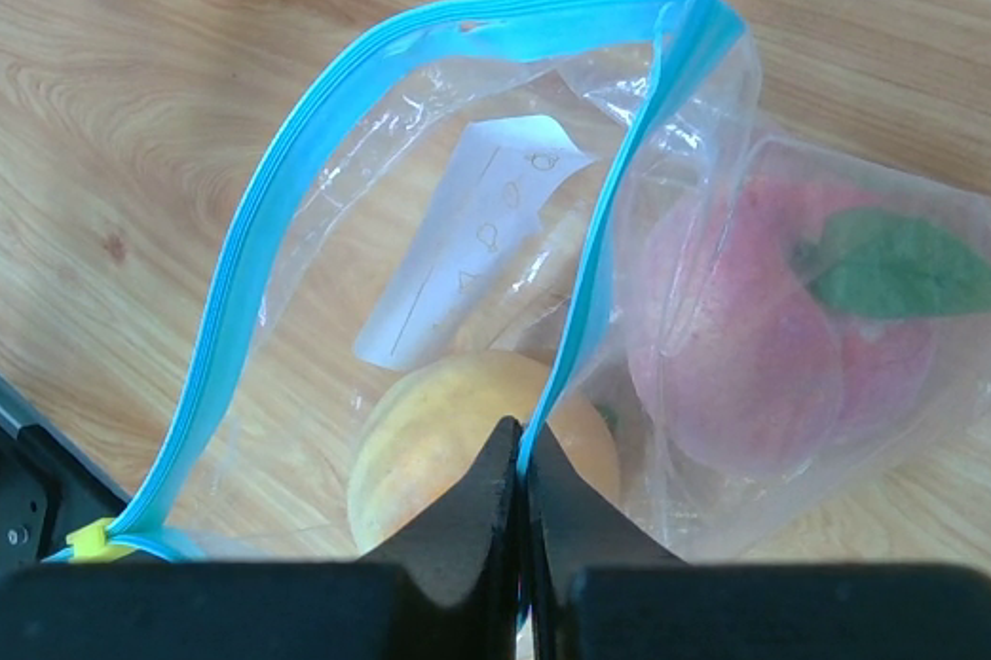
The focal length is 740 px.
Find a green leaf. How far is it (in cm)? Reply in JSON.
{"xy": [885, 266], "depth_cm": 20.1}
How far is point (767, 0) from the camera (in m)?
0.213
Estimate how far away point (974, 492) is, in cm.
19.7
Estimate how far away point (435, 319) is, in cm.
27.4
